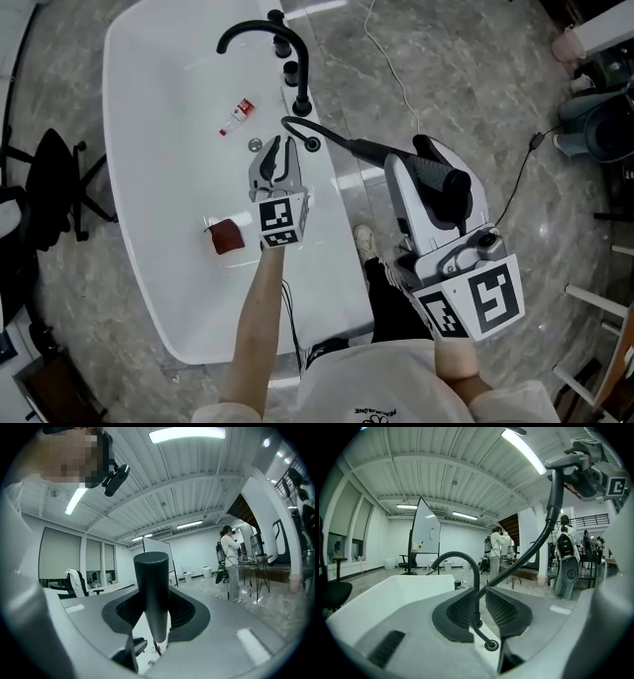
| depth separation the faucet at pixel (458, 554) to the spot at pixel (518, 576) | 2.18m |
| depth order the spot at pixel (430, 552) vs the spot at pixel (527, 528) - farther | the spot at pixel (527, 528) |
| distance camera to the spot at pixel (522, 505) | 2.36m |
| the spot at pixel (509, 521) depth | 3.73m |
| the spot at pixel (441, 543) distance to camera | 3.79m |
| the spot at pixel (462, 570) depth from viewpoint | 3.74m |
